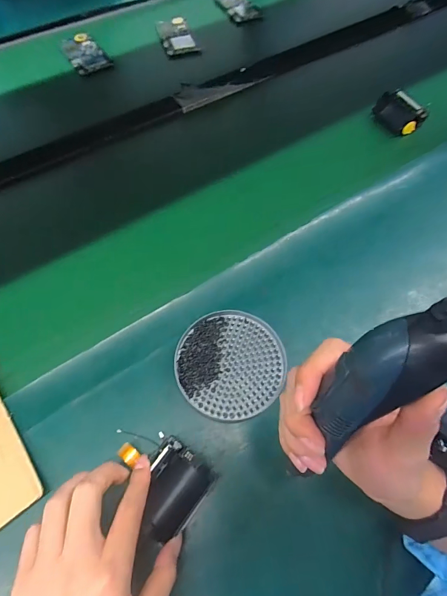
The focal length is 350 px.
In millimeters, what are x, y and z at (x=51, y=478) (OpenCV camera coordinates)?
(-158, 166, 323)

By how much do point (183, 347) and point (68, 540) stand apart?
187 mm

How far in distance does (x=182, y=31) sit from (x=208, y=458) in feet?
2.54

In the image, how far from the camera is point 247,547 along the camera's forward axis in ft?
1.02

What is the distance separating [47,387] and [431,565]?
0.38 metres

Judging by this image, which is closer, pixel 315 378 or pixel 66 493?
pixel 315 378

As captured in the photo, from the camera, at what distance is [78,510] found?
25.0 cm

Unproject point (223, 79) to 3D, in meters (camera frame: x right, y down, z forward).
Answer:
(0.001, -0.386, 0.617)

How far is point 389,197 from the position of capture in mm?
496

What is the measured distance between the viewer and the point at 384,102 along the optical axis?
0.59 metres

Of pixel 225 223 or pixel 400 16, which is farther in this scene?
pixel 400 16

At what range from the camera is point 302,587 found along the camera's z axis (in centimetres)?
29.5

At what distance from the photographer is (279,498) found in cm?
31.6

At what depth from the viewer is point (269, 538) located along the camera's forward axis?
310 millimetres

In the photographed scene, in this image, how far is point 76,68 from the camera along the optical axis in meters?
0.62

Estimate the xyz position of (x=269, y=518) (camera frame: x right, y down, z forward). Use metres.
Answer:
(0.042, 0.198, 0.314)

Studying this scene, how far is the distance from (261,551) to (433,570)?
13.9 cm

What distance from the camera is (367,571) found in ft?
0.96

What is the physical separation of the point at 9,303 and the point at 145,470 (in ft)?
0.84

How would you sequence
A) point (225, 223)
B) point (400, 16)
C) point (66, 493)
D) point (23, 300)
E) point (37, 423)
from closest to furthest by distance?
point (66, 493) < point (37, 423) < point (23, 300) < point (225, 223) < point (400, 16)

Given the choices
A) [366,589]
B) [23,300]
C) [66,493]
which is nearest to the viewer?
[66,493]

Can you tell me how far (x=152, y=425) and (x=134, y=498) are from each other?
0.09 metres

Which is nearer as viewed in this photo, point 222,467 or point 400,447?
point 400,447
